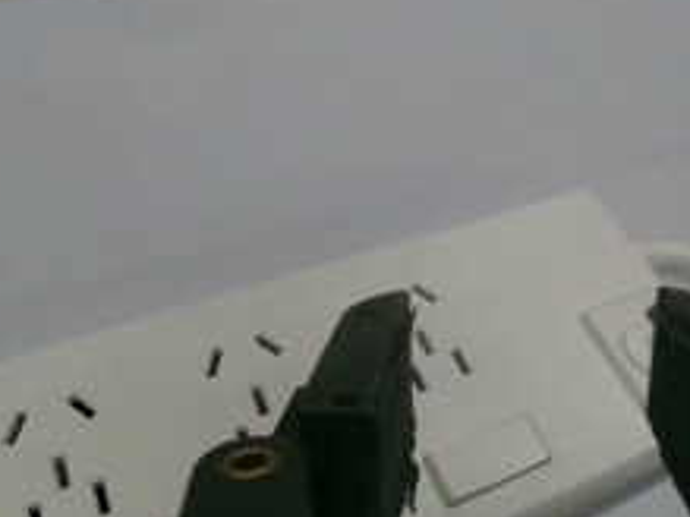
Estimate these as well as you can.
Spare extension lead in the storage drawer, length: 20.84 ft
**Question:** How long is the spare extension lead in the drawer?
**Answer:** 20.84 ft

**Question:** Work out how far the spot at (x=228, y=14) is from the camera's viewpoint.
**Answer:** 31.1 cm

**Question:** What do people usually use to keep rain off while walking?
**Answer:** An umbrella

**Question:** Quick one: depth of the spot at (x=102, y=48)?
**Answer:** 29.3 cm

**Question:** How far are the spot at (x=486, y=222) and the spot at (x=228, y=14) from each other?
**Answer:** 16.6 cm

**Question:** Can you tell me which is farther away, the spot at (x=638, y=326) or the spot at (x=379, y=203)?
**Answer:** the spot at (x=379, y=203)

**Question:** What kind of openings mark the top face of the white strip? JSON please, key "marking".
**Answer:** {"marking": "short dark slots in groups"}

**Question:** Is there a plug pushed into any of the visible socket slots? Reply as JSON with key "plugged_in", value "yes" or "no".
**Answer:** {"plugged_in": "no"}

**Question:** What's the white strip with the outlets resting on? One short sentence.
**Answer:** It is resting on a plain pale grey surface.

